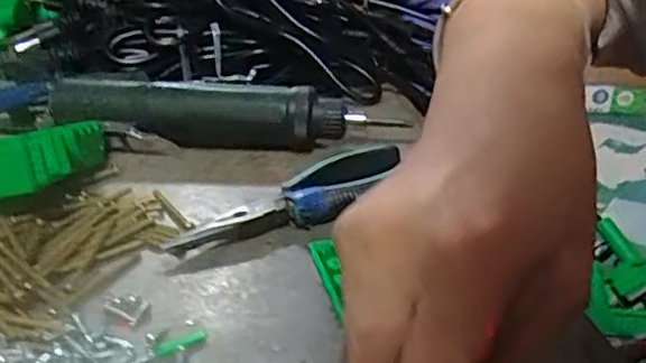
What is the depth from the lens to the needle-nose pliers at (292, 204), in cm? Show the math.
Edge pixels: (176, 254), (386, 144)
True span across the line of sight ≈ 13.5 cm
Span in the image = √((386 - 176)² + (254 - 144)²) = 237 px
Focal length ≈ 650 px
Distance from the camera = focal length · true span / span in the image = 650 · 13.5 / 237 = 37.0 cm
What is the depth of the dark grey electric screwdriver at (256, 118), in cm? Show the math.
Edge pixels: (47, 106), (416, 125)
True span across the line of sight ≈ 25.6 cm
Span in the image = √((416 - 47)² + (125 - 106)²) = 369 px
Distance from the camera = focal length · true span / span in the image = 650 · 25.6 / 369 = 45.1 cm
